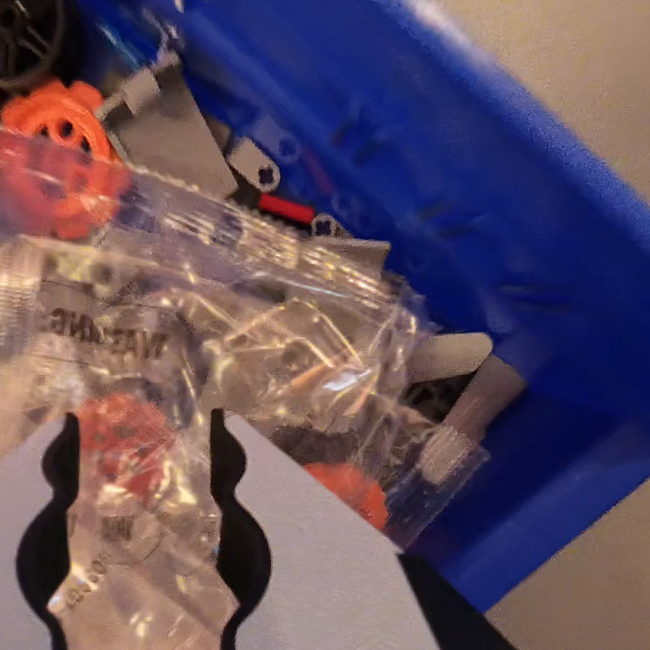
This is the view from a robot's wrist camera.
Q1. How far is the black spoked wheel at (9, 19) to the open blue plastic bin at (340, 61)? Give it in cm. Roughly is fine.
A1. Roughly 11 cm in a straight line.

Q2. What's the distance from my viewpoint to the black spoked wheel at (9, 19)? Give it in cm. Roughly is fine.
A2. Approximately 18 cm.

Q3. In this image, which is closer: the spot at pixel (467, 352) or the open blue plastic bin at (340, 61)?
A3. That would be the open blue plastic bin at (340, 61).

Q4. Which is the closer of the two, the spot at pixel (73, 354) or the spot at pixel (280, 130)?
A4. Should be the spot at pixel (73, 354).

Q5. What's the distance from my viewpoint to the spot at pixel (185, 403)? Give it in cm. Roughly is fine.
A5. Depth: 15 cm.

Q6. Need depth of the spot at pixel (5, 241) from the camera. Give it in cm. Roughly is fine.
A6. Close to 14 cm.

Q7. Report the depth value at the spot at pixel (249, 322). Give it in cm. Roughly is fine.
A7. Somewhere near 16 cm.

